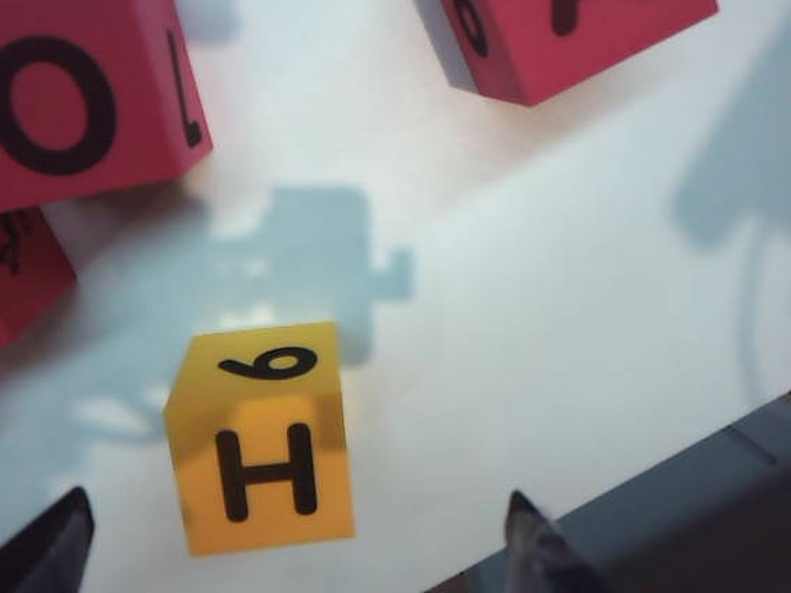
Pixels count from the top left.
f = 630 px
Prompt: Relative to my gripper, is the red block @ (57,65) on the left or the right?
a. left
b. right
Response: a.

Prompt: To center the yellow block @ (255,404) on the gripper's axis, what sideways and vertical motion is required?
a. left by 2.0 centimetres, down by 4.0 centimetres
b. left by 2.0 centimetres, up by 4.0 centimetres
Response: a.

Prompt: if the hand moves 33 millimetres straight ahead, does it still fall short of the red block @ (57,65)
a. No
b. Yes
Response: b.

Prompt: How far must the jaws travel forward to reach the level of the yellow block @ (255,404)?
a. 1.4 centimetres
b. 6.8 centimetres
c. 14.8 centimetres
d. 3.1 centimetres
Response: b.

